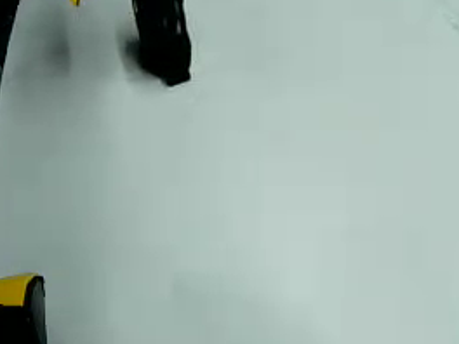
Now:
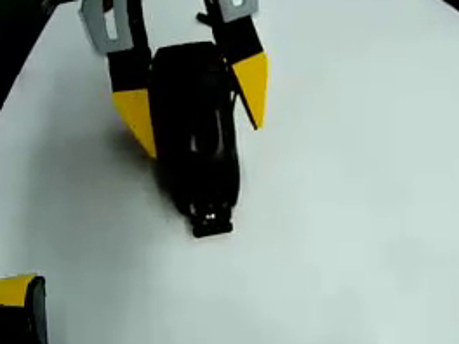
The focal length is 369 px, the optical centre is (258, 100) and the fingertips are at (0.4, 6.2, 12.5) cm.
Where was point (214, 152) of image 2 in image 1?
[175, 28]
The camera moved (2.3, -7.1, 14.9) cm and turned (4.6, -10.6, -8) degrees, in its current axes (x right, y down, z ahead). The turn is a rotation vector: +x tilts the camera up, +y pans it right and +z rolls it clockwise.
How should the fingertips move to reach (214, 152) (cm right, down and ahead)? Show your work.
Same point in image 1: (175, 28)
Lens distortion: small
Without the rotation = (175, 28) rotated by (-4.6, 10.6, 8) degrees = (253, 54)
Shift in y = 54 - 152 = -98 px
Pixels from centre = 54 - 100 = -46 px
Depth = (focal length × move down - pixels from centre × move ahead) / shift = (369 × (-7.1) - (-46) × 14.9) / (-98) = (-2619.9 - (-685.4)) / (-98) = -1934.5 / (-98) = 19.7 cm
Right of the camera = (x - centre x) × depth / focal length = (214 - 258) × 19.7 / 369 = -2.3 cm
Down from the camera = (y - centre y) × depth / focal length = (152 - 100) × 19.7 / 369 = 2.8 cm
From the fingertips = (right, down, depth) - fingertips = (-2.3, 2.8, 19.7) - (0.4, 6.2, 12.5) = (-2.7, -3.4, 7.2) cm
Between the fingers? no
